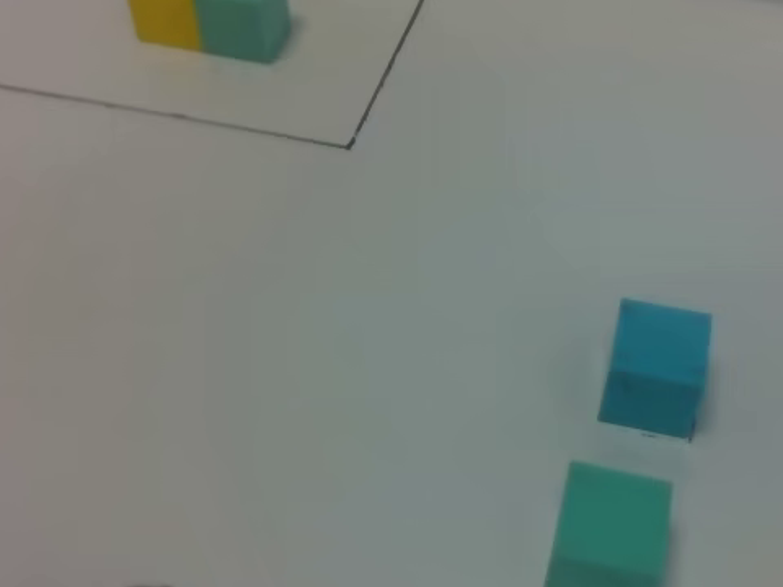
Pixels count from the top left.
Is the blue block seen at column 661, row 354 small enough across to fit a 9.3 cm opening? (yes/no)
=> yes
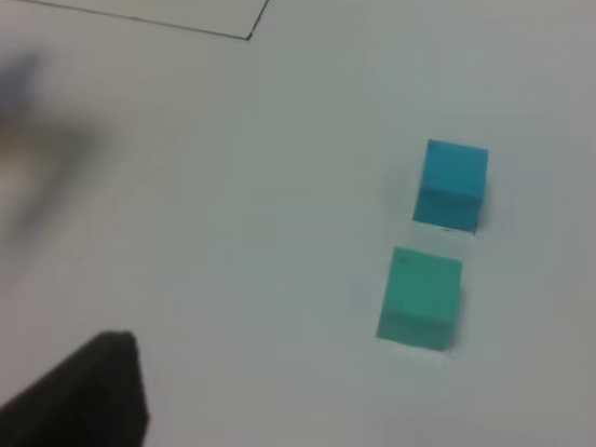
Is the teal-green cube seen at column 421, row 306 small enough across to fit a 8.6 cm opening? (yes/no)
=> yes
